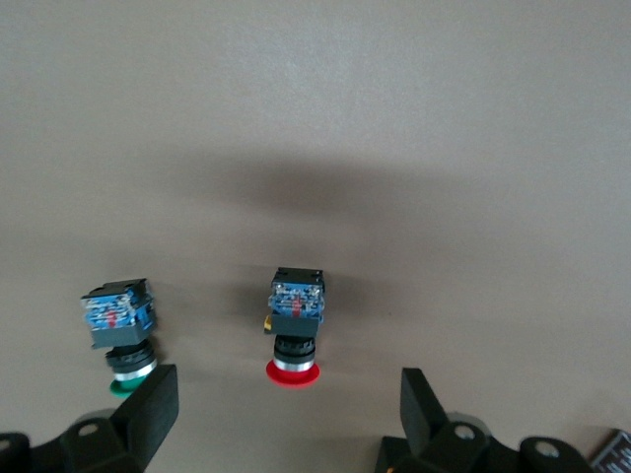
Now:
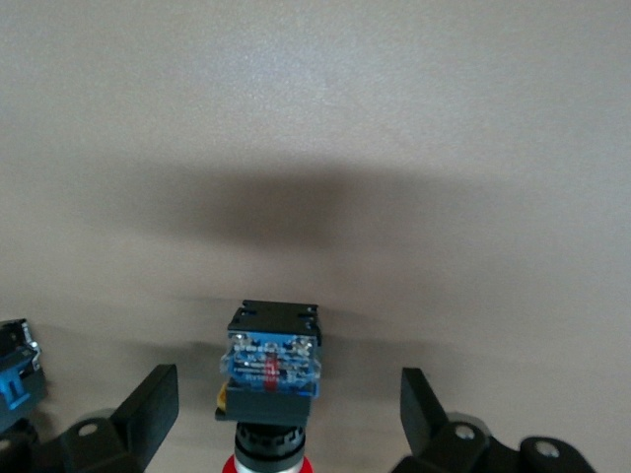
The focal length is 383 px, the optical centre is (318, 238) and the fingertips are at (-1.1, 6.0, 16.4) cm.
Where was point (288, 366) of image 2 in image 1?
[306, 302]
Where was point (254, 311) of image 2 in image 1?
[286, 273]
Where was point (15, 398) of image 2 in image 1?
[145, 323]
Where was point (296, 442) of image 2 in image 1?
[310, 348]
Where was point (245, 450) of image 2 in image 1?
[280, 351]
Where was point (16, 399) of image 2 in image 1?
[146, 324]
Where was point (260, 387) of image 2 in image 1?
[290, 314]
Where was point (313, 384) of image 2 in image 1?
[320, 313]
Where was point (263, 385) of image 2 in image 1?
[292, 313]
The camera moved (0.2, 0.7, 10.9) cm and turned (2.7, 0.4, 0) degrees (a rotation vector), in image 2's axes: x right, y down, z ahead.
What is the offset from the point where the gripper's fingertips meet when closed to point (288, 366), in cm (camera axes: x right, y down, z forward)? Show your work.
In image 1: (306, 302)
Lens distortion: small
With the camera's turn undone = (306, 302) rotated by (-2.7, -0.4, 0) degrees = (303, 321)
Disparity in y = 321 - 366 = -45 px
Pixels from centre = 321 - 238 = 83 px
Depth = (focal length · move down - pixels from centre · move ahead) / disparity = (383 · 0.7 - 83 · 10.9) / (-45) = (268.1 - 904.7) / (-45) = -636.6 / (-45) = 14.1 cm
Right of the camera = (x - centre x) · depth / focal length = (288 - 318) · 14.1 / 383 = -1.1 cm
Down from the camera = (y - centre y) · depth / focal length = (366 - 238) · 14.1 / 383 = 4.7 cm
From the fingertips = (right, down, depth) - fingertips = (-1.1, 4.7, 14.1) - (-1.1, 6.0, 16.4) = (0.0, -1.3, -2.3) cm
Between the fingers? maybe
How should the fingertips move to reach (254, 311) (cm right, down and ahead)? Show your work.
In image 1: (286, 273)
Lens distortion: small
With the camera's turn undone = (286, 273) rotated by (-2.7, -0.4, 0) degrees = (283, 291)
Disparity in x = 283 - 254 = 29 px
Pixels from centre = 283 - 318 = -35 px
Depth = (focal length · move right - pixels from centre · move ahead) / disparity = (383 · 0.2 - (-35) · 10.9) / 29 = (76.6 - (-381.5)) / 29 = 458.1 / 29 = 15.8 cm
Right of the camera = (x - centre x) · depth / focal length = (254 - 318) · 15.8 / 383 = -2.6 cm
Down from the camera = (y - centre y) · depth / focal length = (311 - 238) · 15.8 / 383 = 3.0 cm
From the fingertips = (right, down, depth) - fingertips = (-2.6, 3.0, 15.8) - (-1.1, 6.0, 16.4) = (-1.5, -3.0, -0.6) cm
Between the fingers? no
